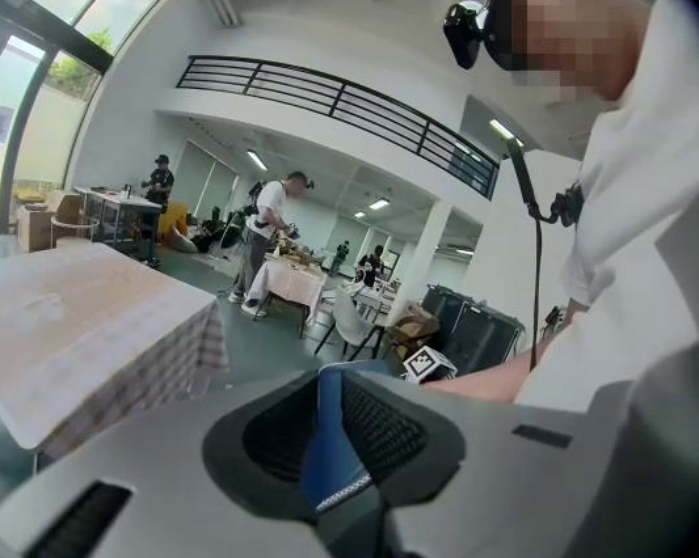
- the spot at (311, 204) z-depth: 4.83 m
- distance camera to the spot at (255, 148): 3.63 m
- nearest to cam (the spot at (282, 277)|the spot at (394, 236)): the spot at (282, 277)
